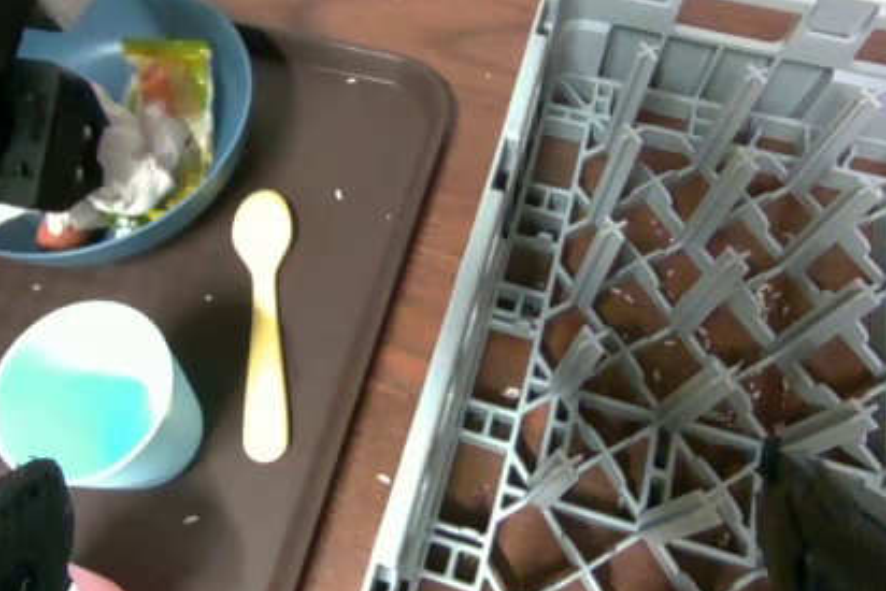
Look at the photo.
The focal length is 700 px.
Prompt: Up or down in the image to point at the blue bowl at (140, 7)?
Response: up

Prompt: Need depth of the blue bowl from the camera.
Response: ~44.6 cm

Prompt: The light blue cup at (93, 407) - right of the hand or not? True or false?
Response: false

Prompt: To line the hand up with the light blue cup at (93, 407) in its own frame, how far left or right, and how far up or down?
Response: left 14.5 cm; down 12.7 cm

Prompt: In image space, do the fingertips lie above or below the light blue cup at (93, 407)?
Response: below

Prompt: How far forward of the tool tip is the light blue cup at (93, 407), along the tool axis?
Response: ~19.5 cm

